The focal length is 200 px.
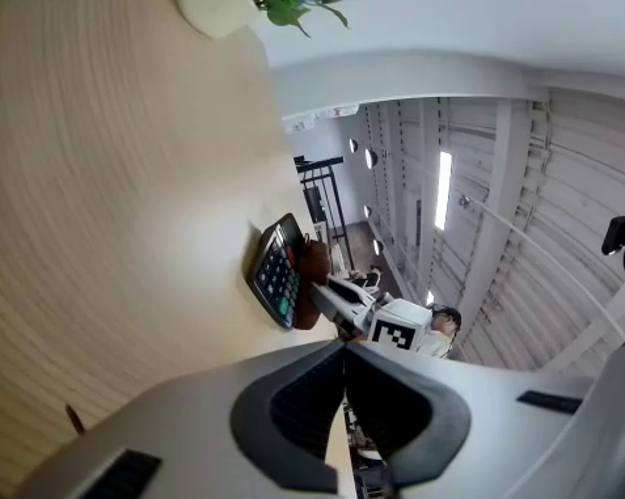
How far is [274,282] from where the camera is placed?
0.27 metres

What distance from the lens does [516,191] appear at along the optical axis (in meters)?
1.45

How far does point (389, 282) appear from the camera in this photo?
5.02 meters

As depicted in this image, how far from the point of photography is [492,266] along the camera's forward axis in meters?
2.14

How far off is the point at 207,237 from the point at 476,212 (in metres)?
3.45

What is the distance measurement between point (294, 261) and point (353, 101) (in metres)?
1.16

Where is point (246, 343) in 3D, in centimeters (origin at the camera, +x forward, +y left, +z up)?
(20.2, 7.3, -10.2)

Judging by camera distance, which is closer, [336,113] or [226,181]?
[226,181]

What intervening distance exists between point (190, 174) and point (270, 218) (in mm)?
207

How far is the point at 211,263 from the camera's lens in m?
0.18

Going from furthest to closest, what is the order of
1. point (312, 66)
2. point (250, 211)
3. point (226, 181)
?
point (312, 66), point (250, 211), point (226, 181)

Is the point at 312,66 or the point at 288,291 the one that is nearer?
the point at 288,291

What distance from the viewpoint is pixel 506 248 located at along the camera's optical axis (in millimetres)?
1889

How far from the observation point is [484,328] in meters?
2.66

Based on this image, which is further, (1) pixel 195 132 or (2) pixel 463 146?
(2) pixel 463 146

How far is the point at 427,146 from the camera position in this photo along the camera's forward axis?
2.99 meters

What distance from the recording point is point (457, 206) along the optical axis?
112.41 inches

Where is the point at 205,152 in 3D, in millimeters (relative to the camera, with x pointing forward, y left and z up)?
(191, 119, 103)

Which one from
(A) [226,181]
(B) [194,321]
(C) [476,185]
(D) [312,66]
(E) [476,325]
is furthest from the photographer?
(E) [476,325]

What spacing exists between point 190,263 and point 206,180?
92 millimetres

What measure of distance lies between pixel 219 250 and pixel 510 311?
138.22 inches

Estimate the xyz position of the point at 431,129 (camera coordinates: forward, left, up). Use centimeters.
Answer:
(278.7, -208.1, 218.8)
